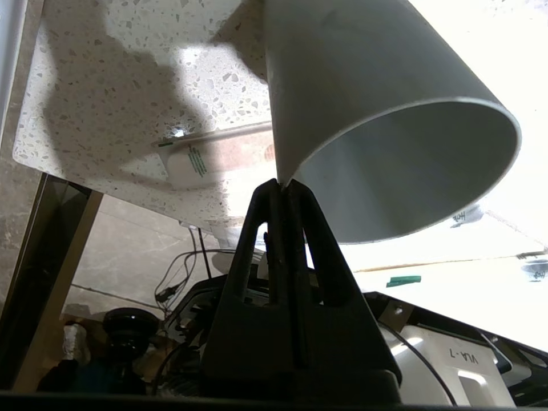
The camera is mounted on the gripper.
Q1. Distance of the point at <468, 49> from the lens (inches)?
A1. 8.7 in

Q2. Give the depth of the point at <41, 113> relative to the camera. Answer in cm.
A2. 21.9 cm

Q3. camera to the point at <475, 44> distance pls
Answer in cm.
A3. 21.9 cm

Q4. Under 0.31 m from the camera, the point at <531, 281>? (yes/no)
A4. no

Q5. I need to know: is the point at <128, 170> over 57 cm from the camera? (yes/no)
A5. no

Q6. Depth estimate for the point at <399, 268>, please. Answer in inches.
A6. 14.1 in

